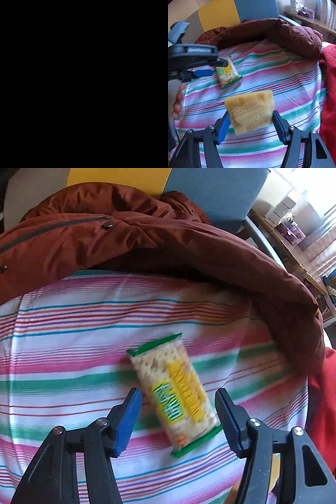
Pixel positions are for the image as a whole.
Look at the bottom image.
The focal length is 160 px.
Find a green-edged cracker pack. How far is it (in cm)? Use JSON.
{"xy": [166, 372], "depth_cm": 13.2}
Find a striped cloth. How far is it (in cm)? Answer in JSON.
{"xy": [52, 349], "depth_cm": 11.5}
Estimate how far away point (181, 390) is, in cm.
13.1
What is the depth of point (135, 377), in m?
0.14
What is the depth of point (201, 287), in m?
0.20
